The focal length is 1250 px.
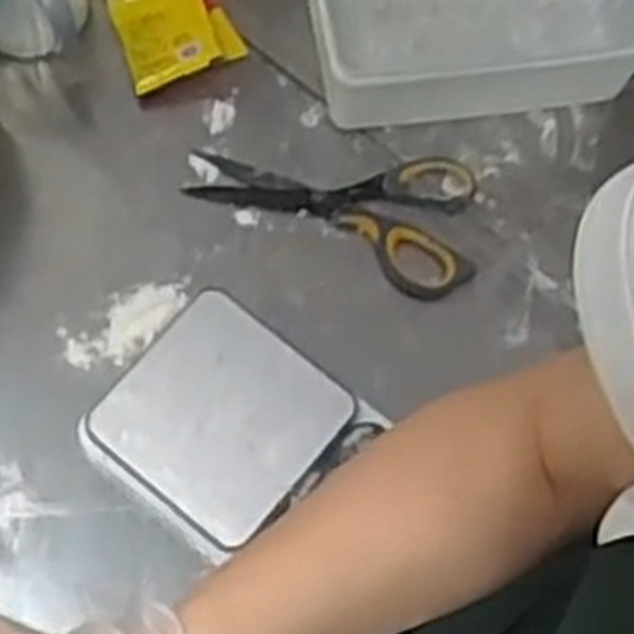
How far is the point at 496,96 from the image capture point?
86.3cm

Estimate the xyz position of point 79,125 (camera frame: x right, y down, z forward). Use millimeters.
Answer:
(-167, -135, 868)

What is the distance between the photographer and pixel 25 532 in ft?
2.462

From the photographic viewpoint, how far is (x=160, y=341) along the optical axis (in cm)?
75.8

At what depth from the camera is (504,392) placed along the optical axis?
1.636ft

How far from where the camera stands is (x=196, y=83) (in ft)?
2.802

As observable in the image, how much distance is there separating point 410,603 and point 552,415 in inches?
3.58

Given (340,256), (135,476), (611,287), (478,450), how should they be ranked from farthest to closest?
(340,256), (135,476), (478,450), (611,287)

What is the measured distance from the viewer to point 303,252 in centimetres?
82.2

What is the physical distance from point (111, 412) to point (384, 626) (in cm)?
31.0

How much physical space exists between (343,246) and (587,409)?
0.358 metres

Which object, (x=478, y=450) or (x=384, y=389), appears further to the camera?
(x=384, y=389)

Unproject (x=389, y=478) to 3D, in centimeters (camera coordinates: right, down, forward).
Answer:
(2.7, 6.1, 47.6)

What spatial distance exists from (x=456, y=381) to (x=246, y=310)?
143 millimetres

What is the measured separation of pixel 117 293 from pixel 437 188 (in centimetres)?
22.3

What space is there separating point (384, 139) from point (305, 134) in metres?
0.054

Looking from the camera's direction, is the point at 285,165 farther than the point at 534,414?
Yes

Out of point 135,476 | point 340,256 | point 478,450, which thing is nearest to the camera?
point 478,450

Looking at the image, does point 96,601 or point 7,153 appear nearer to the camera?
point 96,601

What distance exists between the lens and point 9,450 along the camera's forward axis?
764mm

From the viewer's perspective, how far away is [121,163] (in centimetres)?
84.0

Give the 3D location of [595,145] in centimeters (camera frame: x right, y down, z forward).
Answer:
(18.9, -11.7, 87.0)

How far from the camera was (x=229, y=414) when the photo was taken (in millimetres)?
748
